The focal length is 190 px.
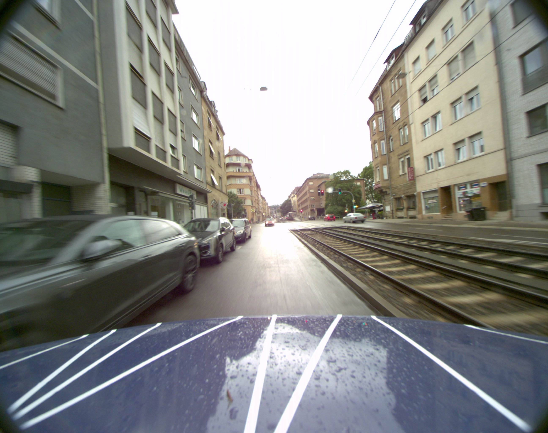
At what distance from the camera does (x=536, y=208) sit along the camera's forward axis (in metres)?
11.8

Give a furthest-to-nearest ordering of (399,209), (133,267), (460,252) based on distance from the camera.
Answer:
(399,209)
(460,252)
(133,267)

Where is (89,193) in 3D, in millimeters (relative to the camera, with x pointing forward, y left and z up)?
(7554, 7289, 988)

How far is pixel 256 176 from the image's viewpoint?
72117 millimetres

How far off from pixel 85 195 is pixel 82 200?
181 millimetres

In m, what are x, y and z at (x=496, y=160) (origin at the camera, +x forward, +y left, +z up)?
(13.76, -15.80, 4.15)

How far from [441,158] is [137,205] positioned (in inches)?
987

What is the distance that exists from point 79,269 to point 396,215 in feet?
97.7

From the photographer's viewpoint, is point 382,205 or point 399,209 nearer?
point 399,209

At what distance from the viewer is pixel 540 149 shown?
37.3 ft

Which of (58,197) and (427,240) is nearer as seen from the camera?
(58,197)

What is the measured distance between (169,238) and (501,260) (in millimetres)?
9199

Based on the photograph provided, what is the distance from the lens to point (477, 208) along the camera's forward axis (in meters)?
14.6

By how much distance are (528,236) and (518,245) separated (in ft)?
11.1

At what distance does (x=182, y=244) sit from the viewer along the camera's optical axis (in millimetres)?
4302

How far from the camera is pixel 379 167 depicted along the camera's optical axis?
2741 cm

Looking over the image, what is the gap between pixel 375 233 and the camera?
13.5m

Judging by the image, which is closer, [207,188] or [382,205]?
[207,188]

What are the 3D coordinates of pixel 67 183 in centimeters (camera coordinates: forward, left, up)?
(679, 731, 123)

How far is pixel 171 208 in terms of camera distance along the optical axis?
1332 centimetres

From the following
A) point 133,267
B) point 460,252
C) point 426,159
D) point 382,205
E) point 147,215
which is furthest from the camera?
point 382,205

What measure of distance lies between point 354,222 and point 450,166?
38.8 ft

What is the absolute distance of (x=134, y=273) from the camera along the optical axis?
2.56 m
